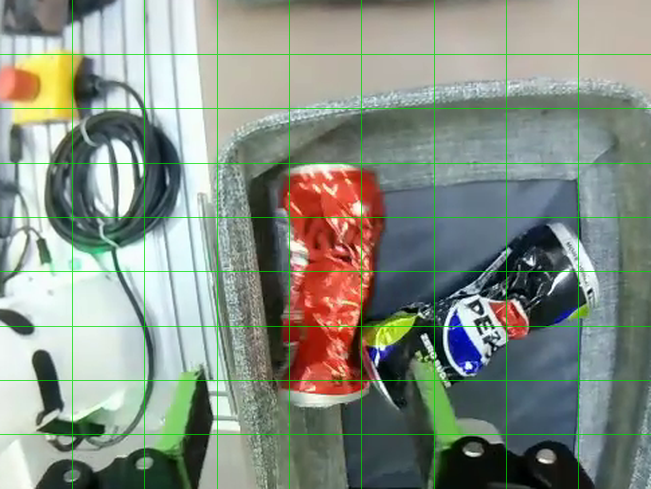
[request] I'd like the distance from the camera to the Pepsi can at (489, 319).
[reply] Approximately 0.242 m.
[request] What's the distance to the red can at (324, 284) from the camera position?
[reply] Approximately 0.243 m.
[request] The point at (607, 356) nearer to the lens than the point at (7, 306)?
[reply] yes
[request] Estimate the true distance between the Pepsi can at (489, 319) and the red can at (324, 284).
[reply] Close to 0.088 m.
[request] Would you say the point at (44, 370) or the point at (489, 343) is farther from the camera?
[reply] I'd go with the point at (44, 370).
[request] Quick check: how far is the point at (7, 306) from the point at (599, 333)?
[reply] 0.474 m
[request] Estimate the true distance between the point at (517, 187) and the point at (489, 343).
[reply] Just about 0.093 m.
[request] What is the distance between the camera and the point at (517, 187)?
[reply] I'd estimate 0.271 m.
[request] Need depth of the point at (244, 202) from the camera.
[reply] Close to 0.242 m.
